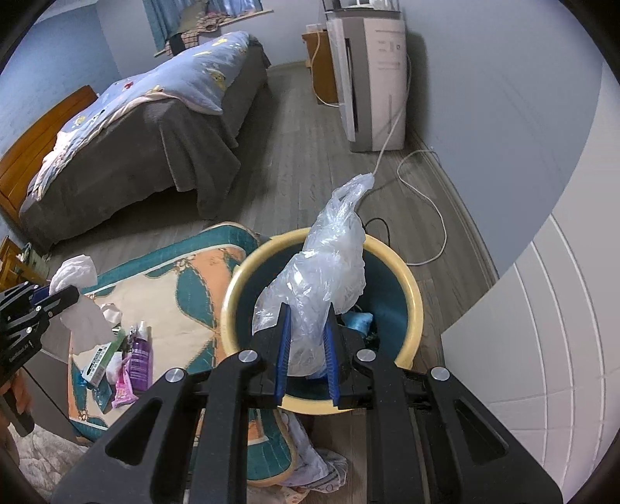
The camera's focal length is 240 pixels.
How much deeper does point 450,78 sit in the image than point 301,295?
32.2cm
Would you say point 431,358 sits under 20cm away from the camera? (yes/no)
no
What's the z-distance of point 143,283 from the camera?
39.8cm
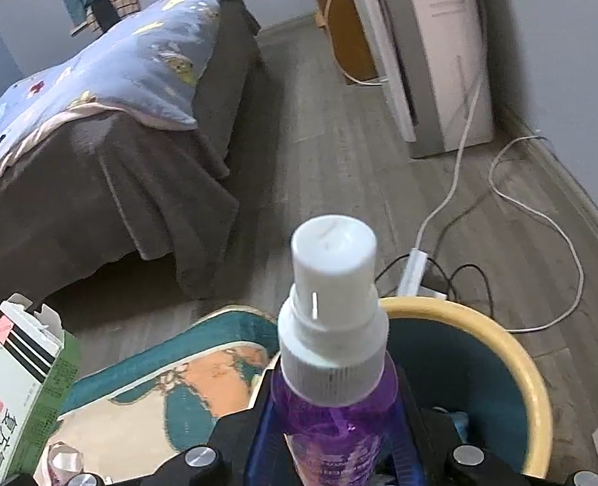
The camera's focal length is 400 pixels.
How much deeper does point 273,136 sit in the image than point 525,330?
81.9cm
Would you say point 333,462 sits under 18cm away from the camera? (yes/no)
yes
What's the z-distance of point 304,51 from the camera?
210.3cm
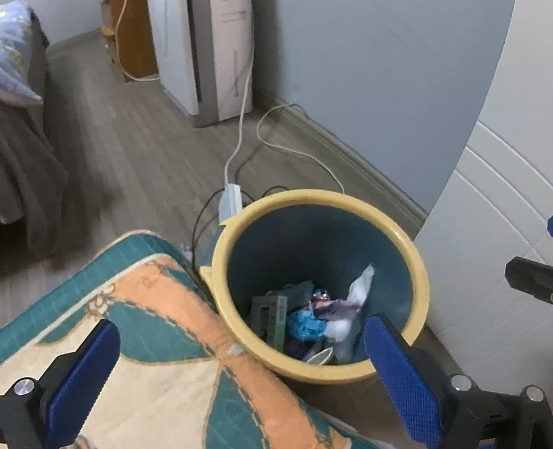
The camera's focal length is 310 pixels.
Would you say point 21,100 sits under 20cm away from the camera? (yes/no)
no
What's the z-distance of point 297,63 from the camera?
83.6cm
